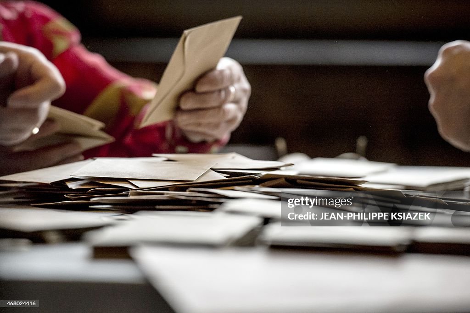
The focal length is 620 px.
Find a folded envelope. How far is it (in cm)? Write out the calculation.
Position in the image: (141, 170)
Endpoints: (72, 173), (207, 170)
Size in the image = √((207 - 72)² + (173 - 170)²) = 135 px
Physical size ≈ 11.6 cm
Distance from the camera = focal length · physical size / size in the image = 620 · 11.6 / 135 = 53.3 cm
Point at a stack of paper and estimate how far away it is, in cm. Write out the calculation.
Position in the image: (173, 231)
Endpoints: (86, 238), (260, 223)
Size in the image = √((260 - 86)² + (238 - 223)²) = 175 px
Physical size ≈ 11.7 cm
Distance from the camera = focal length · physical size / size in the image = 620 · 11.7 / 175 = 41.5 cm
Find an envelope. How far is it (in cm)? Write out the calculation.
Position in the image: (190, 65)
Endpoints: (142, 127), (236, 16)
Size in the image = √((236 - 142)² + (127 - 16)²) = 145 px
Physical size ≈ 14.7 cm
Distance from the camera = focal length · physical size / size in the image = 620 · 14.7 / 145 = 62.9 cm
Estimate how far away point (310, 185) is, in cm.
50.3
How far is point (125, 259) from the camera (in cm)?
40.1
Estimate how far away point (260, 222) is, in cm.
43.8
